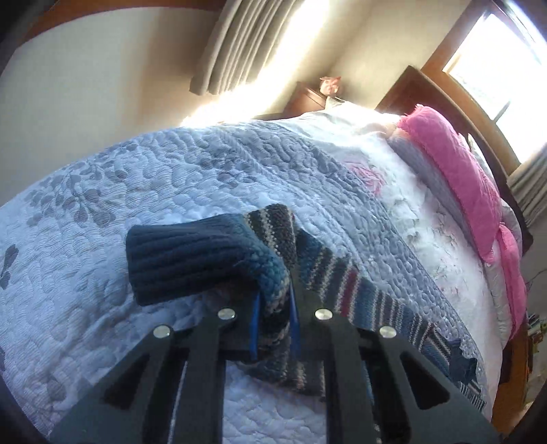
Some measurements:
From where the picture was taken, the point at (124, 164) is about 21.7 cm away.
The point at (244, 307) lies at a distance from the point at (252, 189) of about 19.0 cm.
Between the point at (252, 189) and the point at (213, 71), the one more in the foreground is the point at (252, 189).
For the point at (103, 205) versus the point at (360, 206), closer to the camera is the point at (103, 205).
Measured from the camera, the point at (288, 192) is 27.2 cm away.
Along the camera's viewing axis, the point at (244, 307) is 8.1 cm out.
